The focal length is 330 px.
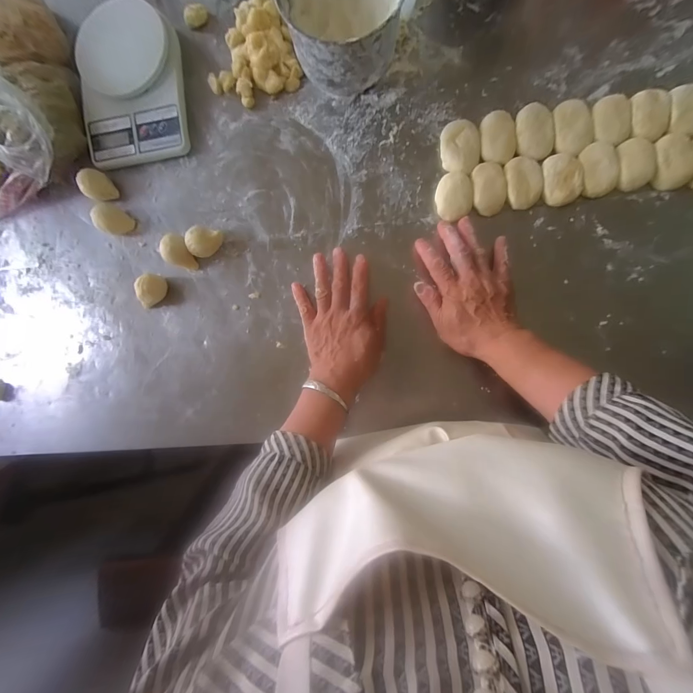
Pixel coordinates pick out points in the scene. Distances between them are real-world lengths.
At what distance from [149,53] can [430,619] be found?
2.210ft

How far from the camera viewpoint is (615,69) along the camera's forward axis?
1.366 feet

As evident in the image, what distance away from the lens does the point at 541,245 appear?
16.69 inches

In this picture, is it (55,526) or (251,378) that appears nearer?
(251,378)

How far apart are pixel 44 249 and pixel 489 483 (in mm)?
670

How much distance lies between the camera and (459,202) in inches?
16.60

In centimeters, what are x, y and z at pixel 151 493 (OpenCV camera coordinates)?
(-70.6, 53.3, 118.1)

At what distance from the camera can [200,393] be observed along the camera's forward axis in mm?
472

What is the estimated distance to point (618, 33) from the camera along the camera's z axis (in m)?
0.417

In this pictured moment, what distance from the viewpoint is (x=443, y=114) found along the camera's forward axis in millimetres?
442

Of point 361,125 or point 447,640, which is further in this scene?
point 361,125

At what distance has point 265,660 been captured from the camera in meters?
0.171

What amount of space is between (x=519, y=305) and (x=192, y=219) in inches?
18.68

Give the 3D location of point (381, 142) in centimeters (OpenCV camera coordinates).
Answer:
(4.9, -28.2, 45.1)

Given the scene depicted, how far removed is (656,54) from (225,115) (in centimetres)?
57.1

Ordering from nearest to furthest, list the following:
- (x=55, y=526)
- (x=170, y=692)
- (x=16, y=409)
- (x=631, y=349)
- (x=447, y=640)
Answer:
(x=447, y=640), (x=170, y=692), (x=631, y=349), (x=16, y=409), (x=55, y=526)

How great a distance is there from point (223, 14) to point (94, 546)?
4.502 ft

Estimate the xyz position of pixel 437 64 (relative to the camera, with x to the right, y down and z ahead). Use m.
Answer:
(0.123, -0.383, 0.443)

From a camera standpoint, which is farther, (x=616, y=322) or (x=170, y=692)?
(x=616, y=322)

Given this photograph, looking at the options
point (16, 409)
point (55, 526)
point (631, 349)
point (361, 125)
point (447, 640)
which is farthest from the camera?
point (55, 526)

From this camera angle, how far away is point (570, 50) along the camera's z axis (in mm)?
423

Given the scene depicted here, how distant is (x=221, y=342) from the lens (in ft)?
1.548

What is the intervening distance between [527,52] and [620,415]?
468mm
